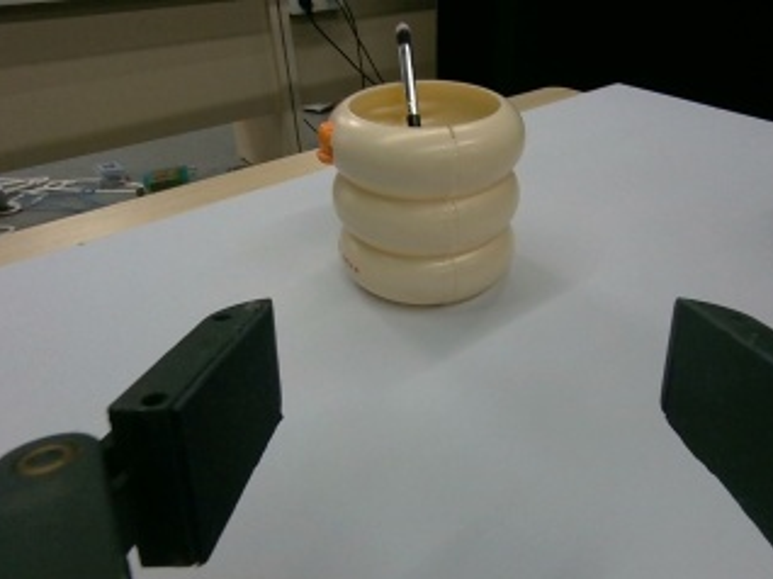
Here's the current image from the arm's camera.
width across the cream ribbed holder (cm):
9.6
